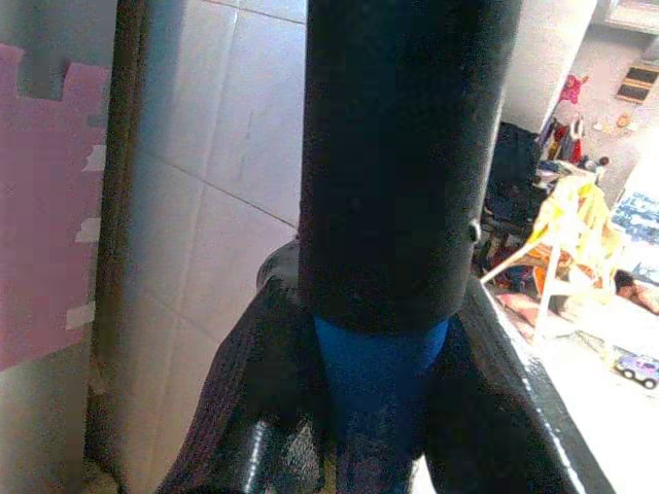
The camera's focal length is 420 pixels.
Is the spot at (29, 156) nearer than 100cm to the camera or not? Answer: Yes
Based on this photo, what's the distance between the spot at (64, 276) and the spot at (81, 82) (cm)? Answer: Roughly 25.5cm
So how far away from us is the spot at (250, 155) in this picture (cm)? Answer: Roughly 53.7cm
